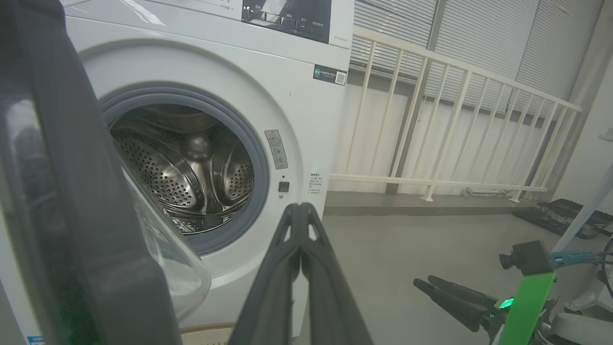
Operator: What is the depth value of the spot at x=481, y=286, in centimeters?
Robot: 90.2 cm, roughly.
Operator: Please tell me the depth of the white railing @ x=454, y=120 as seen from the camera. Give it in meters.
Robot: That's 1.379 m.
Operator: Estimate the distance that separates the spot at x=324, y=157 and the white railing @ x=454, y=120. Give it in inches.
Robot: Somewhere around 49.5 in.
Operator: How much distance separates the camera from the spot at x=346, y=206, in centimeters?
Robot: The spot at x=346, y=206 sits about 139.5 cm away.
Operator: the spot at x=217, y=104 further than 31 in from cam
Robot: no
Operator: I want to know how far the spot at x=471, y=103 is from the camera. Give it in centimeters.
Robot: About 144.4 cm.
